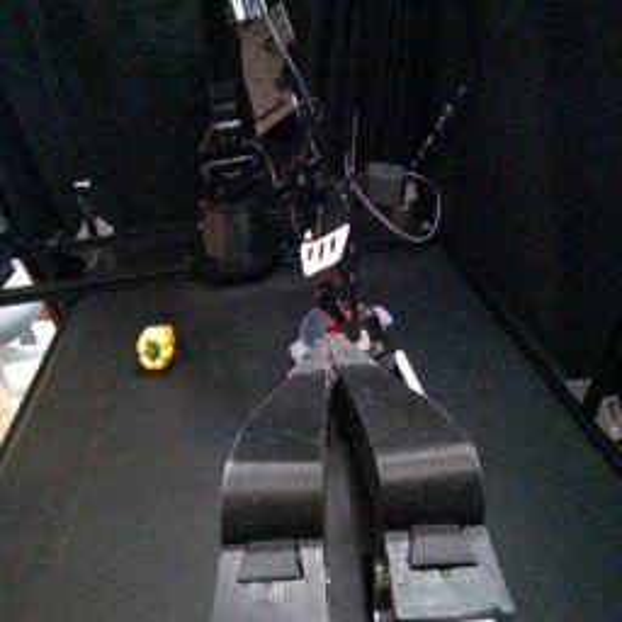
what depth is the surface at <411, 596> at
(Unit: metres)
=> ~0.064 metres
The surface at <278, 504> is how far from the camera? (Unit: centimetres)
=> ~7.0 centimetres
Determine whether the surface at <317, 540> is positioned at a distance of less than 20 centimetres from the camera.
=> Yep
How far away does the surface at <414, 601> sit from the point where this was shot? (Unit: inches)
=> ~2.5 inches
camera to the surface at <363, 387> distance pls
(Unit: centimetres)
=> ~10.2 centimetres
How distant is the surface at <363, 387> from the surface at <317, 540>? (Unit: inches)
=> ~1.5 inches
